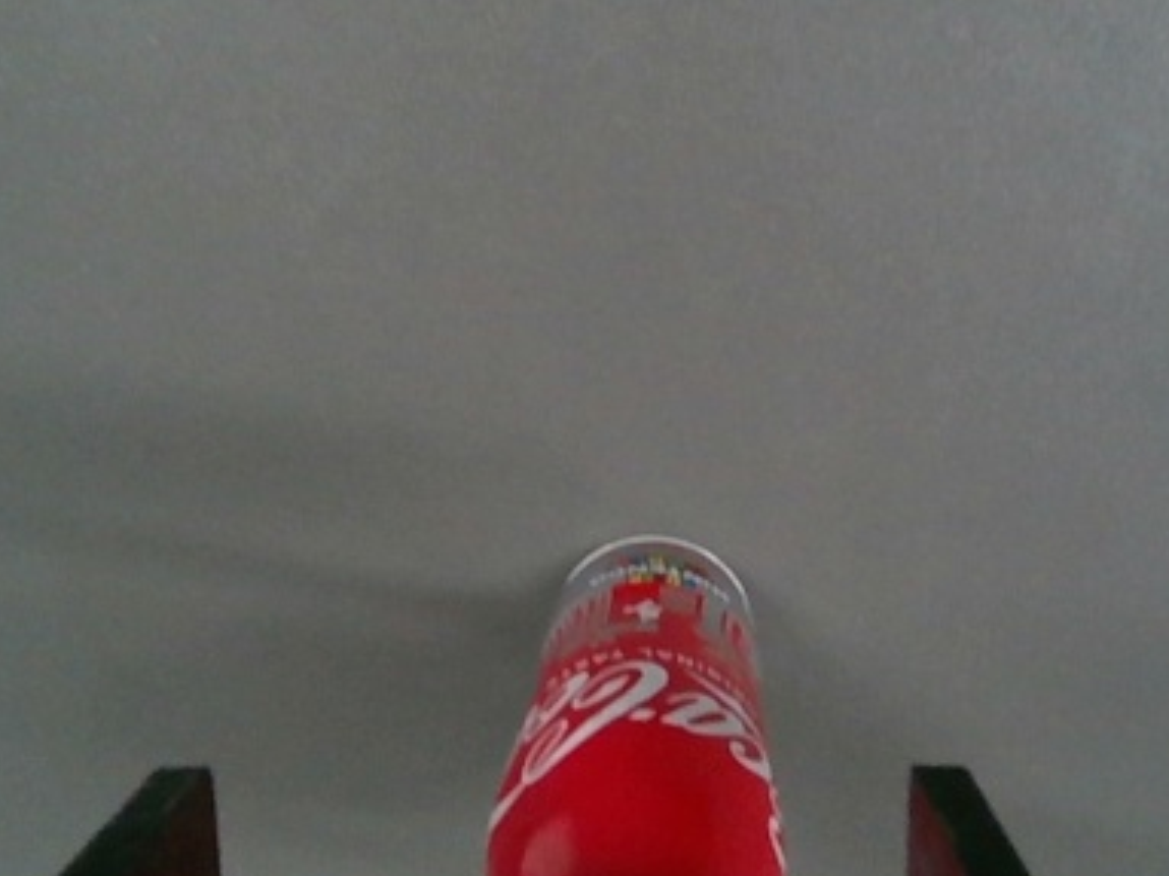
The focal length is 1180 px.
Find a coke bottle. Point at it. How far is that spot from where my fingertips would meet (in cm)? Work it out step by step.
Where the fingertips would meet: pixel (551, 790), depth ≈ 15.5 cm
Coke bottle: pixel (633, 825), depth ≈ 18.6 cm
Ahead = object depth - fingertip depth = 18.6 - 15.5 = 3.1 cm
Right of the fingertips ≈ 1.1 cm
Down from the fingertips ≈ 1.6 cm
Straight-line distance = √(ahead² + right² + down²) = √(3.1² + 1.1² + 1.6²) = 3.7 cm
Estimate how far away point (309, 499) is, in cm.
30.7
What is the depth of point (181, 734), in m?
0.32
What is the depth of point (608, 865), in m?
0.18
